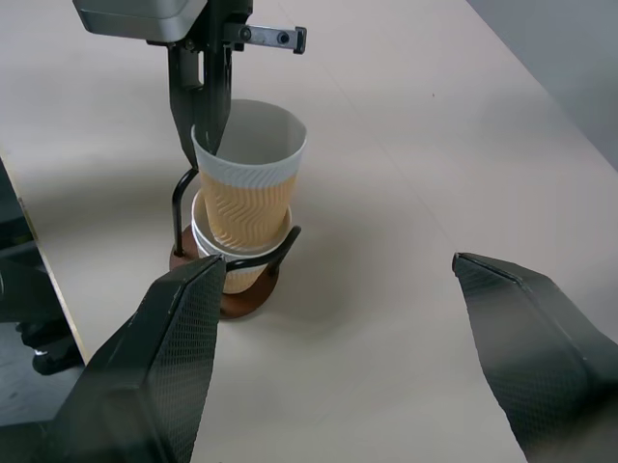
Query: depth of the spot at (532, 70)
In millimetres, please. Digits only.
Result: 654
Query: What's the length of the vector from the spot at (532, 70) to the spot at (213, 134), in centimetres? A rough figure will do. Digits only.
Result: 66
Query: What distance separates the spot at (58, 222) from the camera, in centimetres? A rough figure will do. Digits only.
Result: 34
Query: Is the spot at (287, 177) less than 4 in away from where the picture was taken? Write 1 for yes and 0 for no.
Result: 0
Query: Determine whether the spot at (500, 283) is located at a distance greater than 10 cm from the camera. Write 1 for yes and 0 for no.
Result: 0
